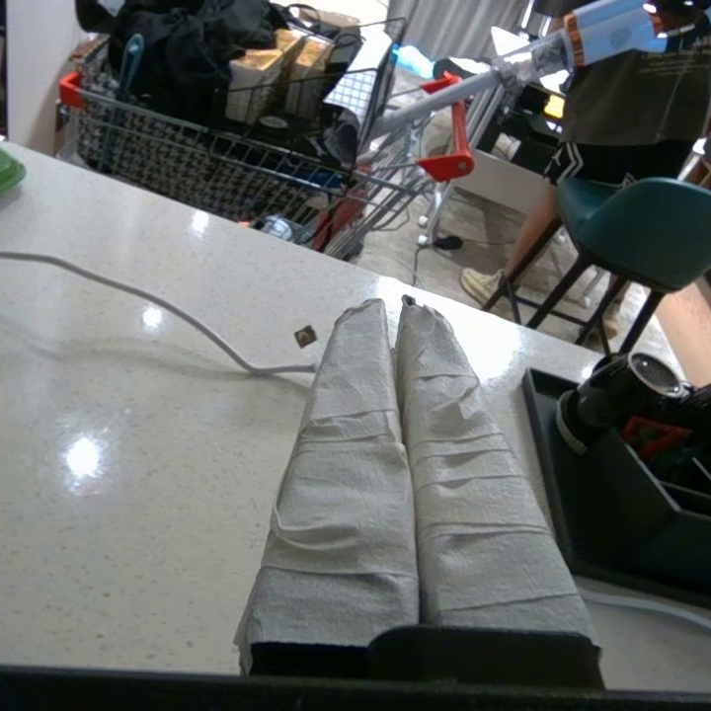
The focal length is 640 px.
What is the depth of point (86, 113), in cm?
109.3
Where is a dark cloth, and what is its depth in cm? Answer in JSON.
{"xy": [602, 164], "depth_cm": 191.7}
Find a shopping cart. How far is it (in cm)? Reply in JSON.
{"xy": [233, 169], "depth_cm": 110.3}
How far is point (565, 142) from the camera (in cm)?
196.8
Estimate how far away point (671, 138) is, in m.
1.799
